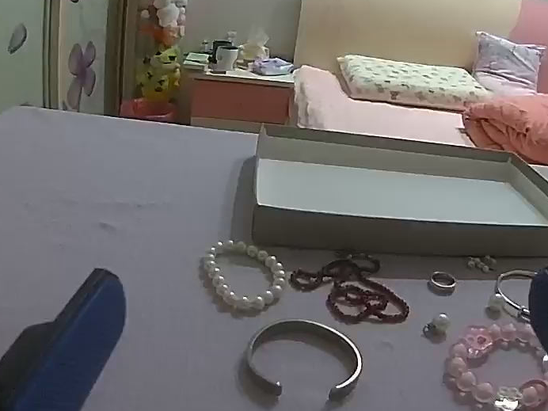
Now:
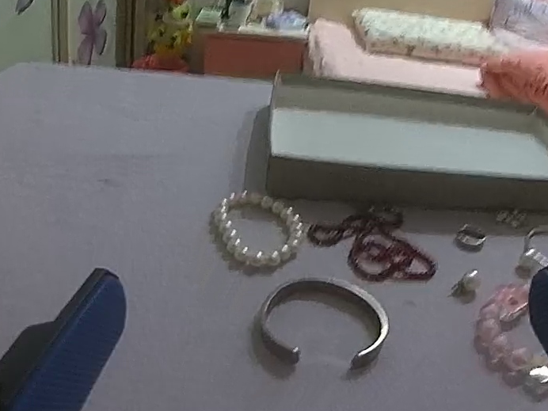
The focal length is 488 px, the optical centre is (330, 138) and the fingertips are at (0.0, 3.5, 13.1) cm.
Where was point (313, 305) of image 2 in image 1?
[295, 344]
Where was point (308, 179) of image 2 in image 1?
[291, 228]
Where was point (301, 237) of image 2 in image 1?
[283, 282]
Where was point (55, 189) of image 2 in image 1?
[56, 237]
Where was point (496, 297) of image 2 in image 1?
[465, 336]
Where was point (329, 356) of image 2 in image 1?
[309, 390]
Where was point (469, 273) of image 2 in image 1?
[440, 315]
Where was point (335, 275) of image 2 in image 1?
[315, 317]
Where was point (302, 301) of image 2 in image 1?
[284, 340]
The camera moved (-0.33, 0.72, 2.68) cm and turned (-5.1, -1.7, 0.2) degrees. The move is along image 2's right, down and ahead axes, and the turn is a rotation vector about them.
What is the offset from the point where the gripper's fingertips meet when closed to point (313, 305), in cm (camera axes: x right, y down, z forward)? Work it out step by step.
Match in image 1: (295, 344)
Lens distortion: too large to triangulate
Estimated depth ≈ 25.5 cm
Right of the camera ≈ -0.9 cm
Down from the camera ≈ 9.1 cm
From the fingertips = (right, down, depth) - fingertips = (-0.9, 9.1, 25.5) - (0.0, 3.5, 13.1) = (-0.9, 5.6, 12.4) cm
Between the fingers? no
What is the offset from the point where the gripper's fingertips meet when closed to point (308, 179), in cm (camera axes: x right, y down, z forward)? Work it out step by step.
Match in image 1: (291, 228)
Lens distortion: small
Without the rotation = (291, 228) rotated by (5.1, 1.7, -0.2) degrees = (306, 184)
Shift in y = 184 - 179 = 5 px, too small to triangulate
Estimated depth ≈ 35.6 cm
Right of the camera = (x - centre x) · depth / focal length = (308 - 330) · 35.6 / 488 = -1.6 cm
Down from the camera = (y - centre y) · depth / focal length = (179 - 138) · 35.6 / 488 = 3.0 cm
From the fingertips = (right, down, depth) - fingertips = (-1.6, 3.0, 35.6) - (0.0, 3.5, 13.1) = (-1.6, -0.5, 22.5) cm
Between the fingers? no
